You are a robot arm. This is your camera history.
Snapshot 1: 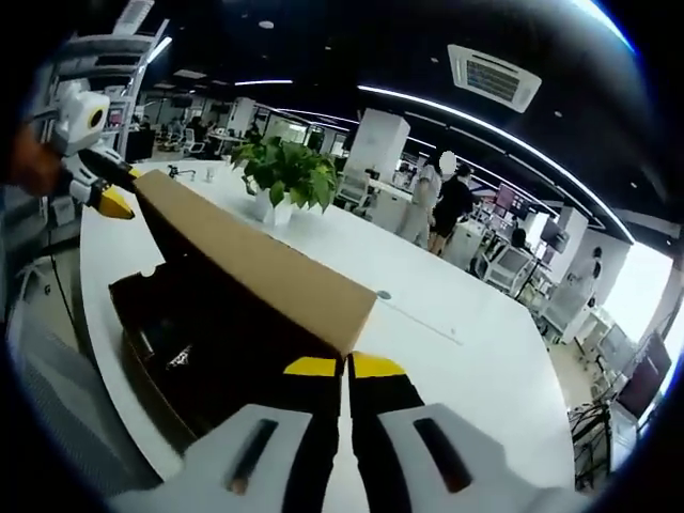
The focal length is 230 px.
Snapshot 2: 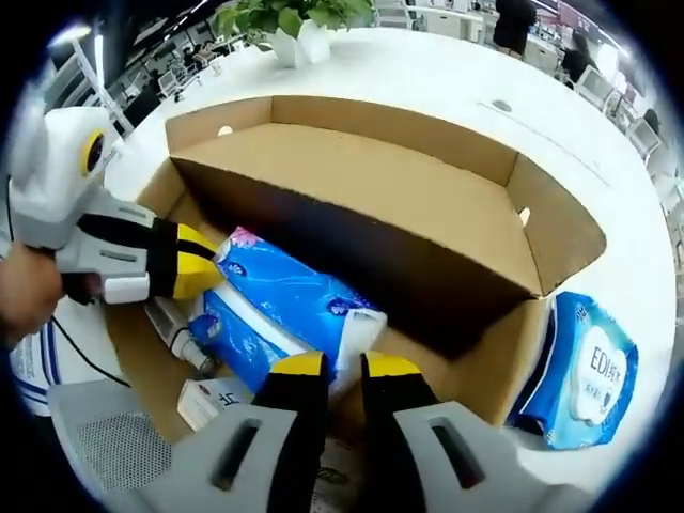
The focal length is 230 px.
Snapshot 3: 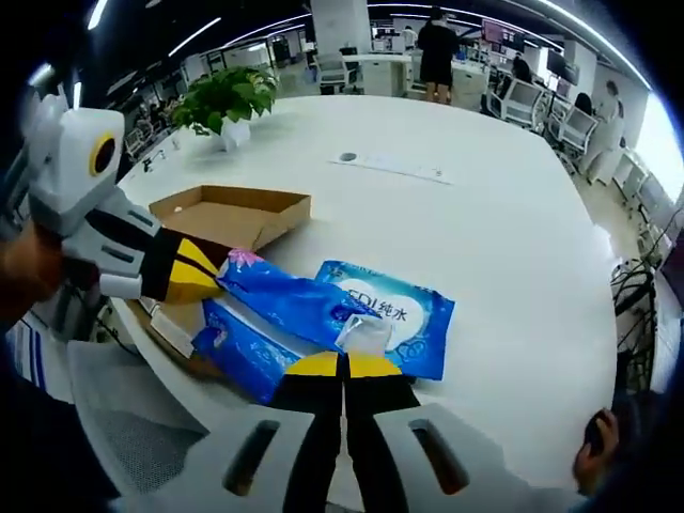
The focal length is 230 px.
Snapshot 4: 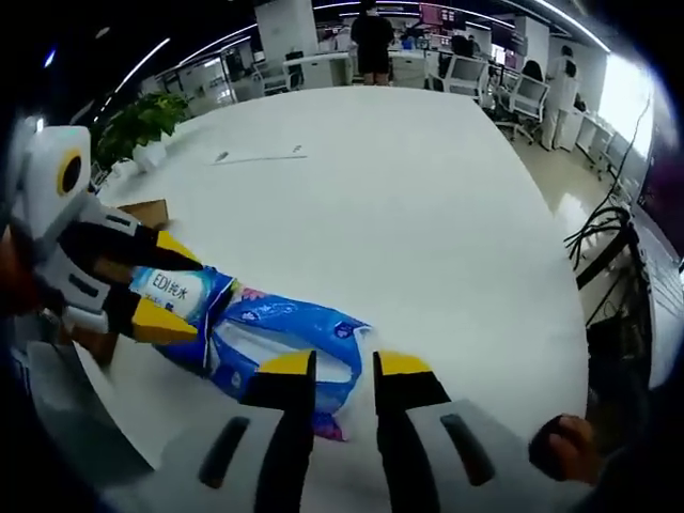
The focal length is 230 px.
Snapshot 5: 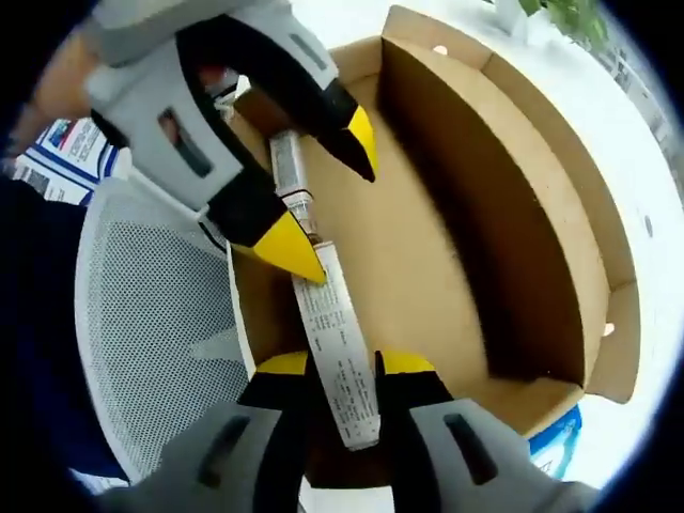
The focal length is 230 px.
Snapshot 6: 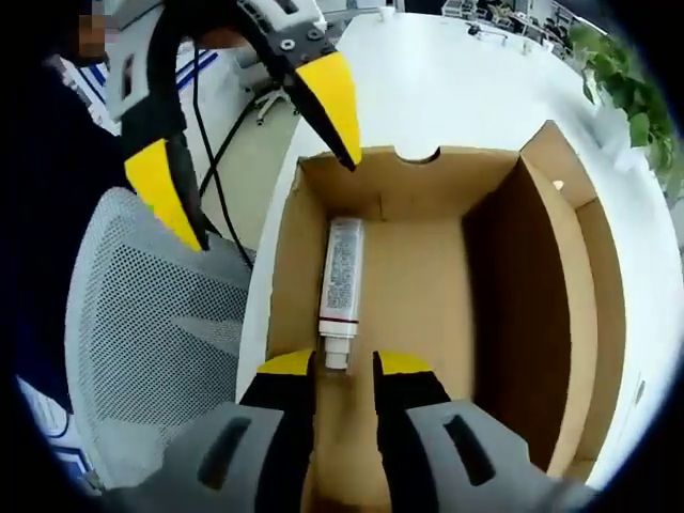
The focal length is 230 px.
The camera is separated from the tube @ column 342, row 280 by 0.16 meters.
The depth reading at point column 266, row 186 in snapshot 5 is 0.07 meters.
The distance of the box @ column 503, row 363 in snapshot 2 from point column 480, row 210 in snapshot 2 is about 0.09 meters.
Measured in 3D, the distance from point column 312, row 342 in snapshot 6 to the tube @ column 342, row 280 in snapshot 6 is 0.05 meters.
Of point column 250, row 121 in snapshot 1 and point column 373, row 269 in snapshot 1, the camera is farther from point column 250, row 121 in snapshot 1.
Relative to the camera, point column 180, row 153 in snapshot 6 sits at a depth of 0.07 meters.
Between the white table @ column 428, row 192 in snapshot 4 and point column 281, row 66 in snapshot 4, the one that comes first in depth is the white table @ column 428, row 192 in snapshot 4.
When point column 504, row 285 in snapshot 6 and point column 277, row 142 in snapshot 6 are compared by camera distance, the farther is point column 277, row 142 in snapshot 6.
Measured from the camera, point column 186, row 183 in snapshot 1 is 0.87 meters away.
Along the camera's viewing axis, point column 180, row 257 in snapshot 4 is 0.15 meters out.
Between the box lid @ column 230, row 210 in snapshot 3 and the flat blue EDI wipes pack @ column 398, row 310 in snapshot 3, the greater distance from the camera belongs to the box lid.
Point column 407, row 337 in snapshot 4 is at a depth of 0.19 meters.
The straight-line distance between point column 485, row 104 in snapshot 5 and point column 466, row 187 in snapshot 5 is 0.06 meters.
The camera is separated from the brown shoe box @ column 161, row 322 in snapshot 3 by 0.23 meters.
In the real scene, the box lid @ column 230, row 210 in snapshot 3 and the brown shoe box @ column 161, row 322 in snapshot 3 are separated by 0.26 meters, point to point.
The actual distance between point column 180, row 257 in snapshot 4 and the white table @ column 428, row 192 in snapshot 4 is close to 0.31 meters.
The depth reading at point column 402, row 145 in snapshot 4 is 0.39 meters.
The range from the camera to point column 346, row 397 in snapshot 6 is 0.15 meters.
